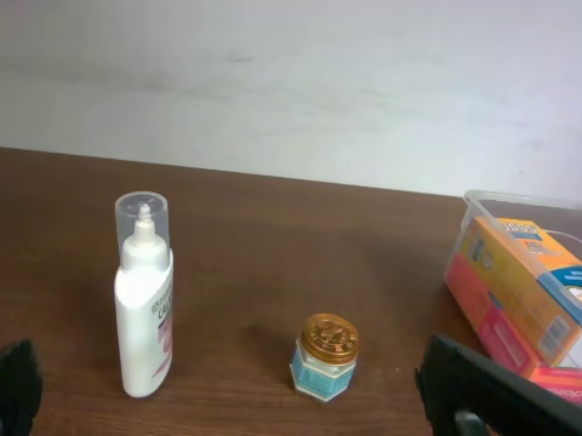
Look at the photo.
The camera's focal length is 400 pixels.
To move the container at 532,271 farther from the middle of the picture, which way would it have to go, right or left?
right
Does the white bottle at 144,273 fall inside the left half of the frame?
yes
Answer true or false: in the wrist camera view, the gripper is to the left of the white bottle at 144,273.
false
